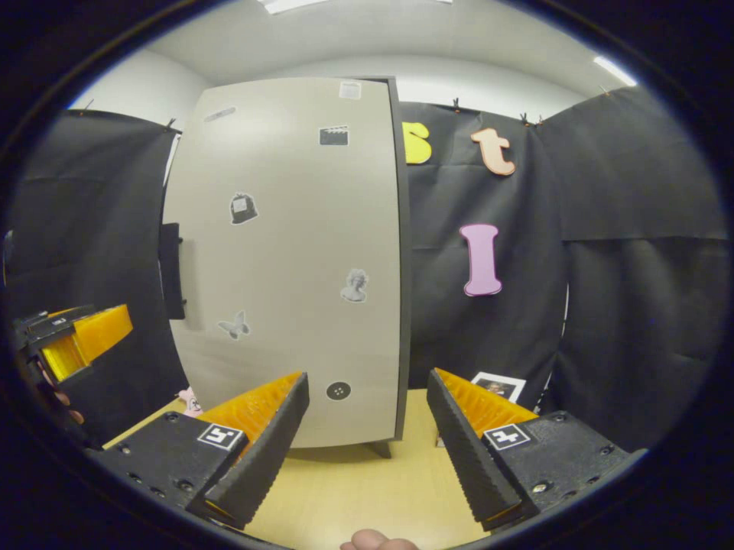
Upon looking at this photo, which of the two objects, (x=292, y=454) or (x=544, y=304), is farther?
(x=544, y=304)

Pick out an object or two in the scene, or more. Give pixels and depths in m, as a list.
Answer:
- photo card [497, 386]: 0.539 m

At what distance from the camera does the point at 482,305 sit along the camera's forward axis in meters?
0.879

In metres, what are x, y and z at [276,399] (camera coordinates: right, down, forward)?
(-0.050, 0.078, 0.113)

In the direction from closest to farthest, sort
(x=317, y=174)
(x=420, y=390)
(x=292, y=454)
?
1. (x=317, y=174)
2. (x=292, y=454)
3. (x=420, y=390)

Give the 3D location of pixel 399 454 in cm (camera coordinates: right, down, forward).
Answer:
(7.9, 48.7, 43.1)

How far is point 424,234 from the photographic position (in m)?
0.924

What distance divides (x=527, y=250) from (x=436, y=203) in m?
0.445

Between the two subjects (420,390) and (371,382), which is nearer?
(371,382)

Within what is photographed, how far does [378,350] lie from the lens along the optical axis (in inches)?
14.53

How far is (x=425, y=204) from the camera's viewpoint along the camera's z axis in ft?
3.050

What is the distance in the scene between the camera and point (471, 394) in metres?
0.111

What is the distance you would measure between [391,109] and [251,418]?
0.518m

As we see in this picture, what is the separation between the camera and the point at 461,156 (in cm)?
90.5

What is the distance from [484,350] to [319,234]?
2.823ft

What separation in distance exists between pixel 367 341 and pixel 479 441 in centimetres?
30.0

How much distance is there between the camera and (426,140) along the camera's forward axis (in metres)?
0.924

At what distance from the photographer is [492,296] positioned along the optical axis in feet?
2.880
